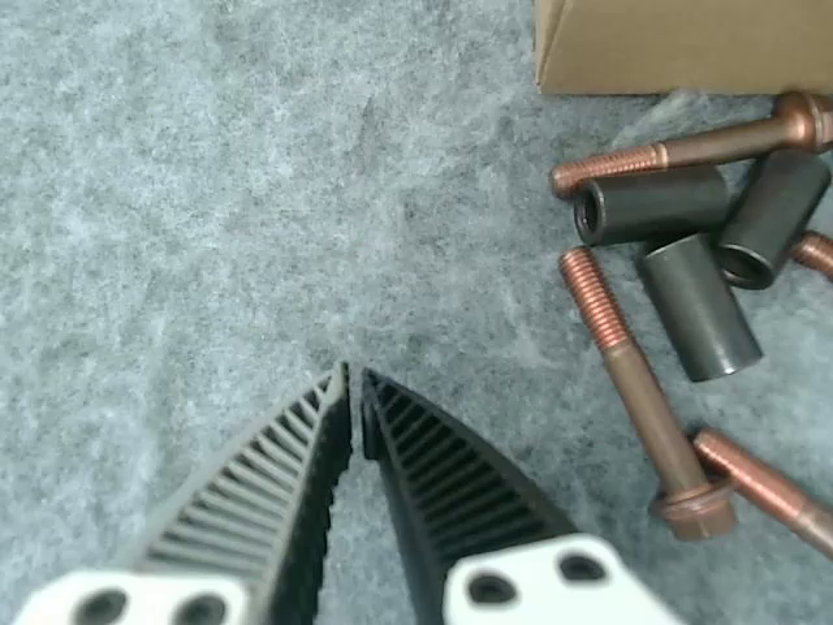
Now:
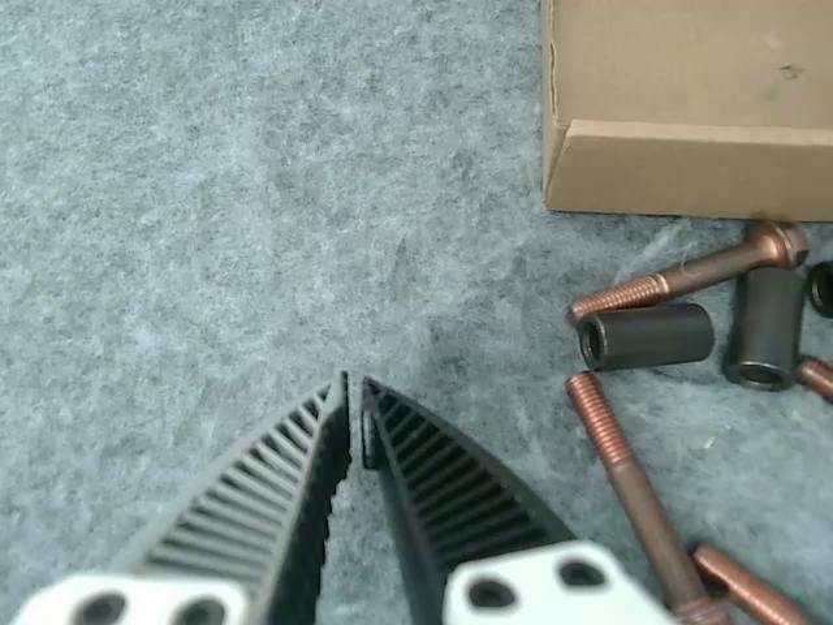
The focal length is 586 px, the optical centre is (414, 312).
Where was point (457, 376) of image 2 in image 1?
[435, 258]
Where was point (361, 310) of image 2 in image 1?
[324, 186]
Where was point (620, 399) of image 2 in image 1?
[618, 276]
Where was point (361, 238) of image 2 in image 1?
[320, 100]
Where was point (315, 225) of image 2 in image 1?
[266, 86]
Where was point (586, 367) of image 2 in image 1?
[581, 242]
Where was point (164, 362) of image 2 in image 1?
[102, 253]
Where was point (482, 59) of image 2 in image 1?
out of view
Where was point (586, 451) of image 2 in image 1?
[579, 335]
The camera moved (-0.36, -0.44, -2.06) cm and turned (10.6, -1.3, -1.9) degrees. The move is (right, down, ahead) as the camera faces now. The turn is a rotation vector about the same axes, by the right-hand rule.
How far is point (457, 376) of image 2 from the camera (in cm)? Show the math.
Same point in image 1: (435, 258)
Lens distortion: small
With the camera's turn undone = (435, 258) rotated by (-10.6, 1.3, 1.9) degrees = (448, 368)
Disparity in x = 448 − 457 = -9 px, too small to triangulate
Depth by eye ≈ 18.1 cm
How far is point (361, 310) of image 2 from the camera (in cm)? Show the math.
Same point in image 1: (324, 186)
Lens distortion: small
With the camera's turn undone = (324, 186) rotated by (-10.6, 1.3, 1.9) degrees = (342, 294)
Disparity in x = 342 − 361 = -19 px
Pixels from centre = 342 − 414 = -72 px
Depth = (focal length × move right − pixels from centre × move ahead) ÷ disparity = (586 × (-0.36) − (-72) × (-2.06)) ÷ (-19) = (-210.96 − 148.32) ÷ (-19) = -359.28 ÷ (-19) = 18.9 cm
